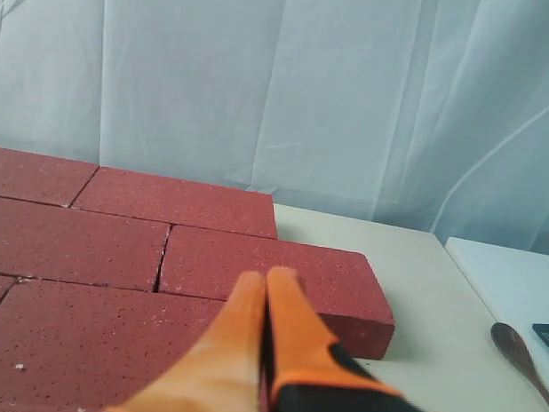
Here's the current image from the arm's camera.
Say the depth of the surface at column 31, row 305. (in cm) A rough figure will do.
35 cm
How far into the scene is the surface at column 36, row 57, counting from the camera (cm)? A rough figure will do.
63 cm
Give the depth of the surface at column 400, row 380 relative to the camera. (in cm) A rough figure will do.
45 cm
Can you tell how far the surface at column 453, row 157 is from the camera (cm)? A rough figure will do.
73 cm
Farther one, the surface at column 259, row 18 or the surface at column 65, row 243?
the surface at column 259, row 18
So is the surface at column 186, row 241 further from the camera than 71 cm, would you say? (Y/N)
N
